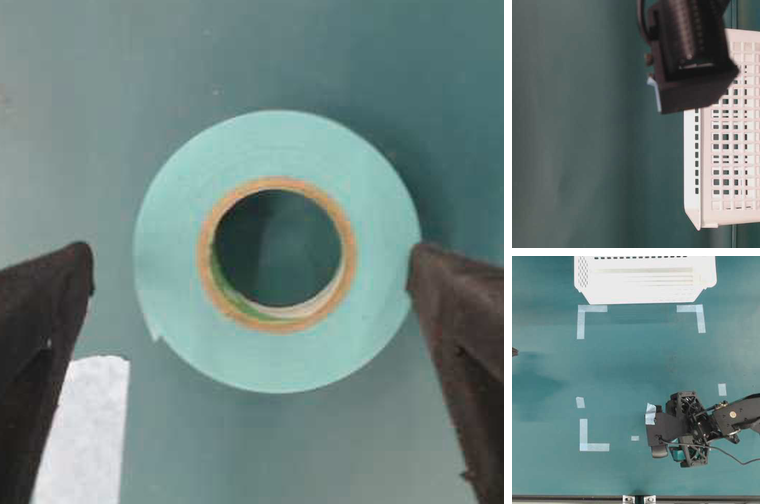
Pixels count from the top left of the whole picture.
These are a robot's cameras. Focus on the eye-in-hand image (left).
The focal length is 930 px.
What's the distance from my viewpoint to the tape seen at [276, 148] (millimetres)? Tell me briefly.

Looks like 172 mm.

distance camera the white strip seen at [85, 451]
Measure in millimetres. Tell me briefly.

Somewhere near 199 mm.

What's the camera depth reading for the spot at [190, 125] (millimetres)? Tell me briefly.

It's about 186 mm away.

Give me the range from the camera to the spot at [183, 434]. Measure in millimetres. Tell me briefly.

197 mm, roughly.

